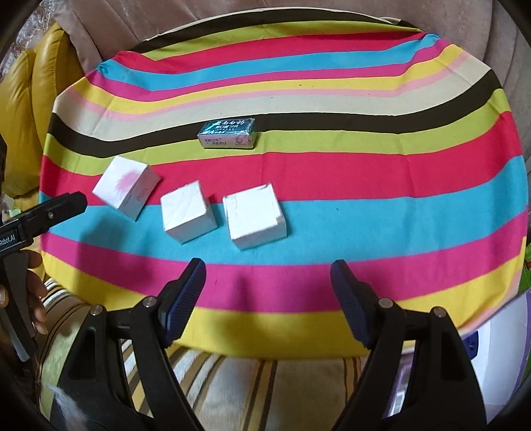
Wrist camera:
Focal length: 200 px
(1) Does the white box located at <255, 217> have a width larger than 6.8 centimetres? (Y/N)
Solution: N.
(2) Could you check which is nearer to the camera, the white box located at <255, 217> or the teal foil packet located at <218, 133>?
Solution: The white box.
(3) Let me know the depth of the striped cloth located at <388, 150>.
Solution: 22.1 centimetres.
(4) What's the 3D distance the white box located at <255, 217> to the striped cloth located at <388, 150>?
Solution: 19.2 centimetres.
